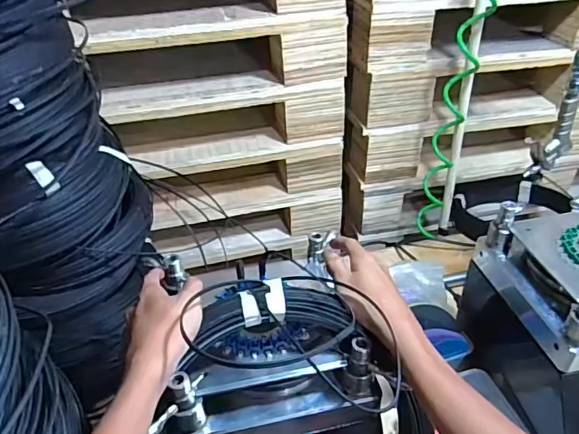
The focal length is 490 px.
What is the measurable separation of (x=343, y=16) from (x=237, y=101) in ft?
0.79

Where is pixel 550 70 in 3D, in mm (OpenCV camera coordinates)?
(568, -313, 1071)

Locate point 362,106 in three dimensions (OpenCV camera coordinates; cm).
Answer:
(15.1, -21.9, 100.5)

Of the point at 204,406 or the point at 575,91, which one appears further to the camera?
the point at 575,91

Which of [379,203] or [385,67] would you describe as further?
[379,203]

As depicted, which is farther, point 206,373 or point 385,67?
point 385,67

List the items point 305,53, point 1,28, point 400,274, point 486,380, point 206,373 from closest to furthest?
point 206,373 → point 1,28 → point 486,380 → point 400,274 → point 305,53

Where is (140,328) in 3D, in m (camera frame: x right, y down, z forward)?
(-0.133, 0.102, 0.440)

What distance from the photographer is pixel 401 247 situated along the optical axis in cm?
103.6

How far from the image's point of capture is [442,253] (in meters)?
1.05

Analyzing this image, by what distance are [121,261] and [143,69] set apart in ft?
1.36

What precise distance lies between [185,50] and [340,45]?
29.5 cm

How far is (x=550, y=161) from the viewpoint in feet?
2.45

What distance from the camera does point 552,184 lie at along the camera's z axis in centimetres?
116.0

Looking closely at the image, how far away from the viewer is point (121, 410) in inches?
13.74

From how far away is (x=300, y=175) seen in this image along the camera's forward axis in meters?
1.05

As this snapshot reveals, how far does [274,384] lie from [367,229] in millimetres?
697

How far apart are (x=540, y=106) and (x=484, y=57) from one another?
0.18 m

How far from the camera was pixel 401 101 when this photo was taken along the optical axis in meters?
0.99

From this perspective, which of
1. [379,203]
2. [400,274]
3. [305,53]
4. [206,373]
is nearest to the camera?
[206,373]

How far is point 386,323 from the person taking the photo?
432 mm

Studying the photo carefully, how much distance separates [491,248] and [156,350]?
1.590 ft

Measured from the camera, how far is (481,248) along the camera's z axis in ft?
2.27
